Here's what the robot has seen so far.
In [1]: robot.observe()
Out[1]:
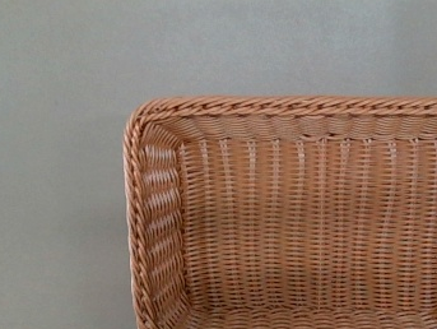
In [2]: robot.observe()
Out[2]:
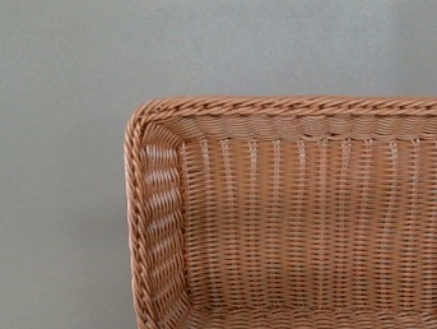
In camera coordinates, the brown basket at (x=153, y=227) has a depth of 0.440 m.
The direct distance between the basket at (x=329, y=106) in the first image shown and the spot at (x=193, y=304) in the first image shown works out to 0.239 m.
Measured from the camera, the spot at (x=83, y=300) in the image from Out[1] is 0.512 m away.
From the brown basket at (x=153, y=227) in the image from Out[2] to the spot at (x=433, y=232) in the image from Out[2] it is 0.266 m.
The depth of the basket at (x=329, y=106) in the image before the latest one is 0.404 m.
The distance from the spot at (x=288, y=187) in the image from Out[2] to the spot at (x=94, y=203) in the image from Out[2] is 0.192 m.
